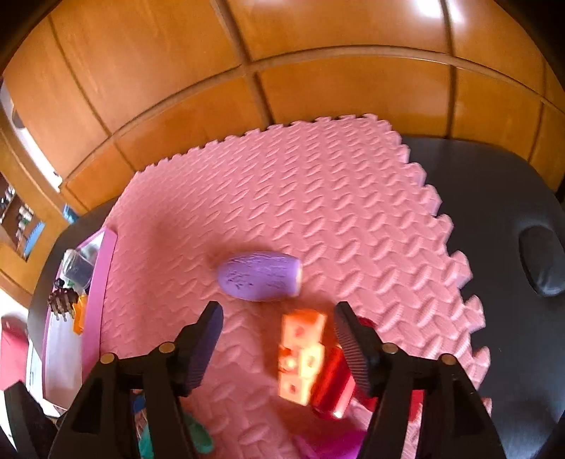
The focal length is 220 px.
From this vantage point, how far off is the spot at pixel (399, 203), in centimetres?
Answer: The depth is 20.1 centimetres.
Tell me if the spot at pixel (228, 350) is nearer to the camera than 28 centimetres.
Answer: yes
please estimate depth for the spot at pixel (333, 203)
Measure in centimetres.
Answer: Maybe 22.3 centimetres.
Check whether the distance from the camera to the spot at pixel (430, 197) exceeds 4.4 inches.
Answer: yes
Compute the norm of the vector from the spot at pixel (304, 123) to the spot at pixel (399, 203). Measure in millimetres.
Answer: approx 247 millimetres
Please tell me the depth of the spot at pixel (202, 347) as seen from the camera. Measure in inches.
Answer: Somewhere near 3.2 inches.
